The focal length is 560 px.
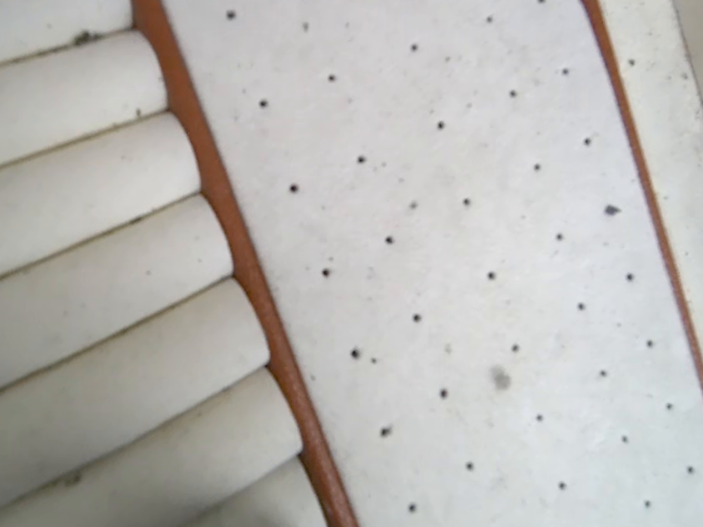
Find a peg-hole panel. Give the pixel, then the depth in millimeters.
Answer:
(438, 241), 109 millimeters

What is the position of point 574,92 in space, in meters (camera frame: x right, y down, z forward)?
(0.045, -0.033, 0.126)

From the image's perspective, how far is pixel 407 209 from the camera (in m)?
0.11

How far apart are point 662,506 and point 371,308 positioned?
3.17 inches

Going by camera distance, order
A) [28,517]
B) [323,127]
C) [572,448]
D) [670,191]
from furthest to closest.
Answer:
[670,191] → [572,448] → [323,127] → [28,517]

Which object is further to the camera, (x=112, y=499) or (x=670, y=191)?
(x=670, y=191)

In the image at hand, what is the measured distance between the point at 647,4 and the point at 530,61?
0.06m

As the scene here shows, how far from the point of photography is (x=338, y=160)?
0.10 meters

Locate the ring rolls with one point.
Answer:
(24,276)

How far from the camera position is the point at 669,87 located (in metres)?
0.16

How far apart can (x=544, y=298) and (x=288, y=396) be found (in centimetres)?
5.7

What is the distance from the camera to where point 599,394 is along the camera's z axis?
0.411ft

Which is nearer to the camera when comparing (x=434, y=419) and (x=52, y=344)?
(x=52, y=344)

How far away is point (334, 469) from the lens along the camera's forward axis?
9.5 cm

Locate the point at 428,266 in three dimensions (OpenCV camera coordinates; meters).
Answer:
(0.013, 0.000, 0.107)

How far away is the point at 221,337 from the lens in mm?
86

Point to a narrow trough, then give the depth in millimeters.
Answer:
(665,135), 162 millimeters

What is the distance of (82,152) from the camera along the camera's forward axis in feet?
0.26

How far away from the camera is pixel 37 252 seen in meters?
0.08
